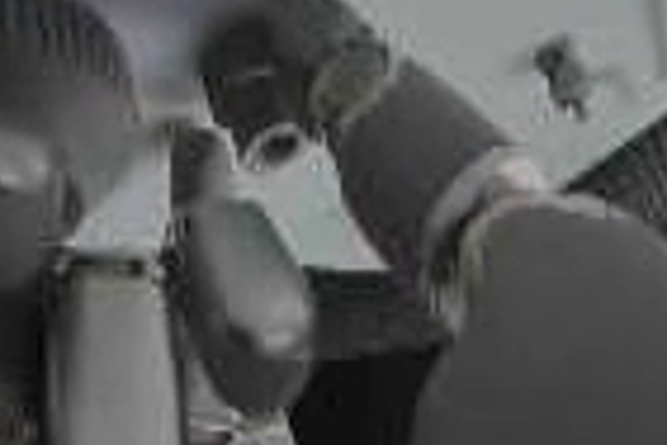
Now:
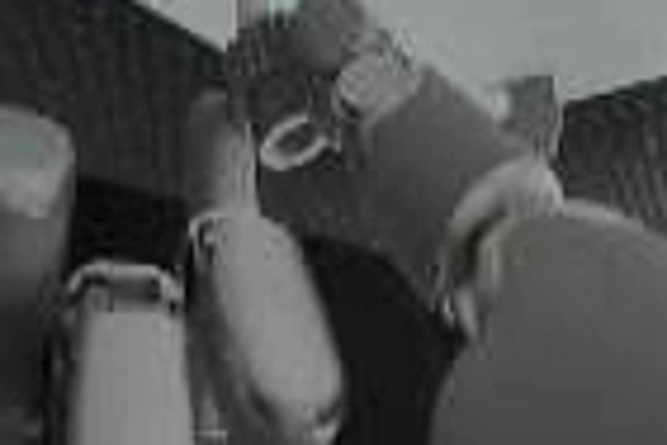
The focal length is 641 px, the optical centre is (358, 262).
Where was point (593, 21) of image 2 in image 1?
[560, 146]
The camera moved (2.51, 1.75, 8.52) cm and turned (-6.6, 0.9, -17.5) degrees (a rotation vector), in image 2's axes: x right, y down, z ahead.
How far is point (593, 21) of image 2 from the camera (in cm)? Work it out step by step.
Match in image 1: (560, 146)
Lens distortion: too large to triangulate
Estimated depth: about 19.6 cm
